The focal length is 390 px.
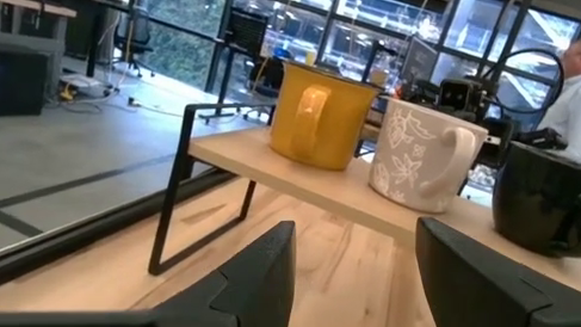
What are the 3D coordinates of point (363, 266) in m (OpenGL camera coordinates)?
(0.104, -0.147, -0.543)

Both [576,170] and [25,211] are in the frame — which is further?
[25,211]

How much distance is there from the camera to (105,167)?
262.2 centimetres

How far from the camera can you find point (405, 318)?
0.447 metres

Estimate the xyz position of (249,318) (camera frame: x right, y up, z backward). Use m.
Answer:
(-0.006, -0.025, -0.063)

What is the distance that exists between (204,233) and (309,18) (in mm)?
4137

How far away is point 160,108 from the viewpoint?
4.392 metres

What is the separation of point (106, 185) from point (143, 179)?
0.275 metres

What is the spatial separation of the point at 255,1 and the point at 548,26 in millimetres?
3157

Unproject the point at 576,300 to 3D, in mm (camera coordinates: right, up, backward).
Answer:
(45, -22, -57)

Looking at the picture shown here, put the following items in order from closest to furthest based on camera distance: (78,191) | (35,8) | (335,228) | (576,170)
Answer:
1. (576,170)
2. (335,228)
3. (78,191)
4. (35,8)

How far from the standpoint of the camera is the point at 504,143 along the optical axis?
1.703 feet

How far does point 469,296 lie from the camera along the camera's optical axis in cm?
7.2

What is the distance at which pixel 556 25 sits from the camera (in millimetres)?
3853

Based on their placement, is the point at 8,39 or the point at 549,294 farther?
the point at 8,39

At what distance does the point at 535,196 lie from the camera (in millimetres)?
328

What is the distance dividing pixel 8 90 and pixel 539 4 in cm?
485.3

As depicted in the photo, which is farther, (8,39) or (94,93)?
(94,93)

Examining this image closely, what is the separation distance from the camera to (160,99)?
15.051 ft

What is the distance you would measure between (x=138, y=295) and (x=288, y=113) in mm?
223

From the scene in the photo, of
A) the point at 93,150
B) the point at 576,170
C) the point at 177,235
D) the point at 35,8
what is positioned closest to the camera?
the point at 576,170

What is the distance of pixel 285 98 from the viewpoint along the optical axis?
397 mm

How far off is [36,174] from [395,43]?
347.5cm
